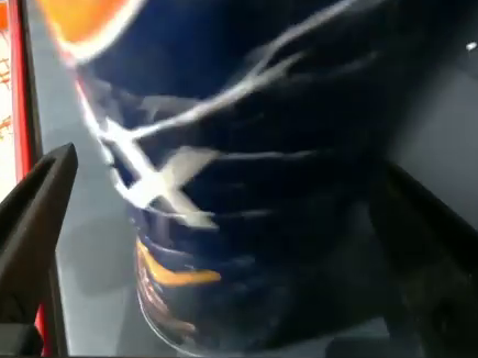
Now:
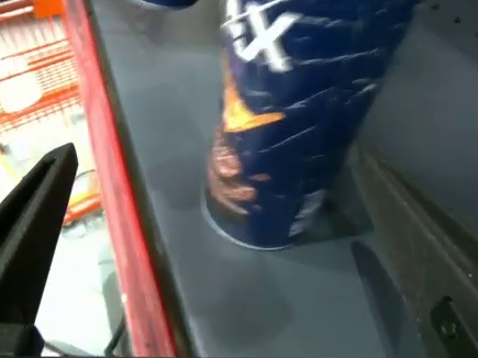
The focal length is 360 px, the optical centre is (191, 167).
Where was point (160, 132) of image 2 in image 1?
[84, 184]
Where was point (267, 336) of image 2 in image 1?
out of view
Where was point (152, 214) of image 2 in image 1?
[60, 302]
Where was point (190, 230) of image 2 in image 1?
[106, 323]
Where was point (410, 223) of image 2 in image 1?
on the gripper
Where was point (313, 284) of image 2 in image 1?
out of view
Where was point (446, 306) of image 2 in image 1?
on the gripper
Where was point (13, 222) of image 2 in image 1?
on the gripper
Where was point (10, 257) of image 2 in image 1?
on the gripper
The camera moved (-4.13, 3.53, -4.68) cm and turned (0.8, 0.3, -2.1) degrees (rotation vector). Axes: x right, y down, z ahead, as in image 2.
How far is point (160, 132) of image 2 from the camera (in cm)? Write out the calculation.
Same point in image 1: (84, 184)
Lens distortion: small
With the camera's turn undone = (84, 184) rotated by (-0.8, -0.3, 2.1) degrees = (81, 185)
Disparity in x = 81 - 160 = -79 px
Pixels from centre = 81 - 191 = -110 px
Depth = (focal length * move right - pixels from centre * move ahead) / disparity = (360 * (-4.13) - (-110) * (-4.68)) / (-79) = (-1486.8 - 514.8) / (-79) = -2001.6 / (-79) = 25.3 cm
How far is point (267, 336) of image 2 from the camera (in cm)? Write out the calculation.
Same point in image 1: out of view, so can't triangulate
Depth by eye: about 17.2 cm
